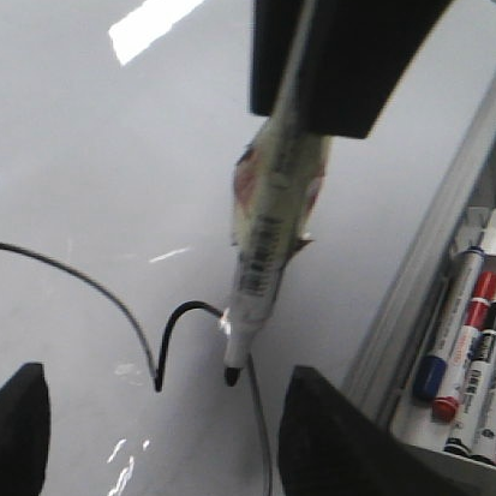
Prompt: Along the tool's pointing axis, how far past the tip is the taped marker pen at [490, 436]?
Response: 22.2 cm

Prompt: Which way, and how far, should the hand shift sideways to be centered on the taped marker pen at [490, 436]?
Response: right 21.6 cm

